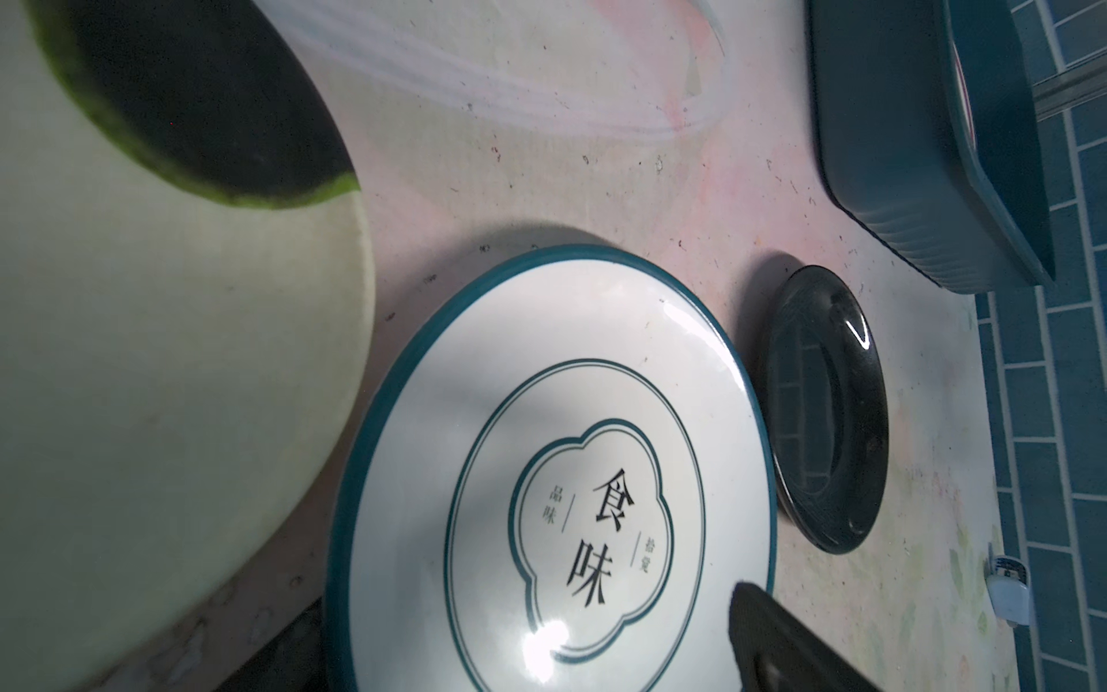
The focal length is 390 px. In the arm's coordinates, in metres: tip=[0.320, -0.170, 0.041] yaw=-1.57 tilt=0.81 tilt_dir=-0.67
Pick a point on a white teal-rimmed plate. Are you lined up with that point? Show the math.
White teal-rimmed plate: at (555, 515)
Going straight down, the gripper lands at: (486, 572)
Offset right in the image ≈ 0.026 m
Offset up in the image ≈ 0.012 m
Image right, in the arm's axes = (cos(yaw), sin(yaw)) = (cos(-1.57), sin(-1.57)) = (0.001, -1.000)
Image up, in the arm's axes = (-sin(yaw), cos(yaw)) = (1.000, 0.001)
Move = offset right · image right + offset up · image up = 0.026 · (0.001, -1.000) + 0.012 · (1.000, 0.001) = (0.012, -0.026) m
New position = tip + move = (0.320, -0.170) + (0.012, -0.026) = (0.332, -0.196) m
Distance to move = √(0.012² + (-0.026)²) = 0.029 m
Lined up (within 0.02 m)? 0.029 ≥ 0.02, so no
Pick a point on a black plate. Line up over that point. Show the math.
Black plate: at (824, 402)
Going straight down, the gripper lands at: (486, 572)
Offset right in the image ≈ 0.226 m
Offset up in the image ≈ 0.055 m
Image right, in the arm's axes = (cos(yaw), sin(yaw)) = (cos(-1.57), sin(-1.57)) = (0.001, -1.000)
Image up, in the arm's axes = (-sin(yaw), cos(yaw)) = (1.000, 0.001)
Move = offset right · image right + offset up · image up = 0.226 · (0.001, -1.000) + 0.055 · (1.000, 0.001) = (0.055, -0.226) m
New position = tip + move = (0.320, -0.170) + (0.055, -0.226) = (0.375, -0.396) m
Distance to move = √(0.055² + (-0.226)²) = 0.233 m
Lined up before moving (within 0.02 m)? 0.233 ≥ 0.02, so no
